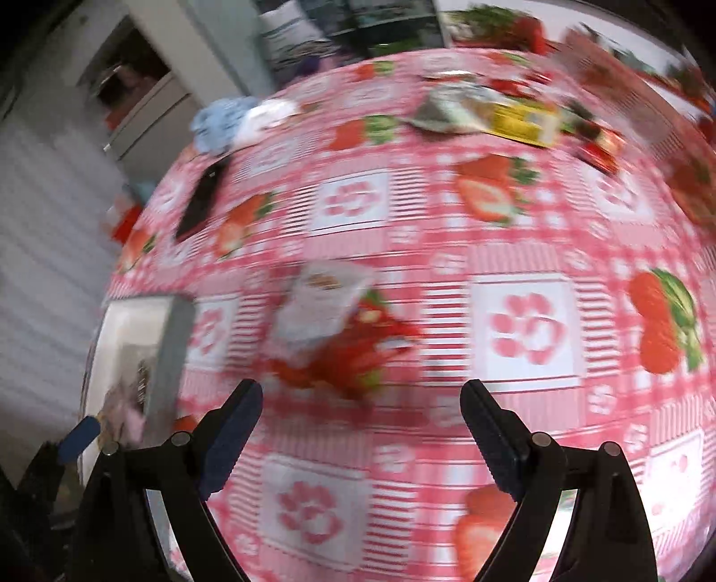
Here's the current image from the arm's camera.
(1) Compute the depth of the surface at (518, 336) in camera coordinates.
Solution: Looks like 14.1 centimetres.
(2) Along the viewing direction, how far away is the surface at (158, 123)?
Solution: 119.0 centimetres or so.
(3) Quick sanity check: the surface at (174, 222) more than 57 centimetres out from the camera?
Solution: no
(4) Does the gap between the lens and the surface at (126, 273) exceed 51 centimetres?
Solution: no
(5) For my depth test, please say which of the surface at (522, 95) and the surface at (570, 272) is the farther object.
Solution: The surface at (522, 95).
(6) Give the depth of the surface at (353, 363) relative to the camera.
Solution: That's 16.7 centimetres.
